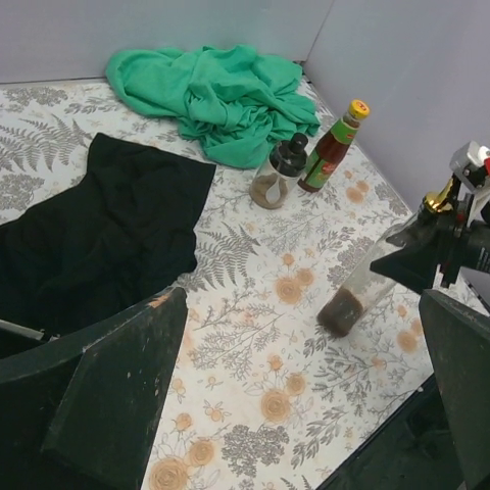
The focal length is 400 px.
Which side should I shove the yellow cap seen at x=358, y=109 from, right or left, so it slides out of the frame across the closer side edge?
left

Placing a thin print of this photo face down on a lightbox and looking down through the paper, which side would the yellow cap seen at x=358, y=109 appear on: left or right?
left

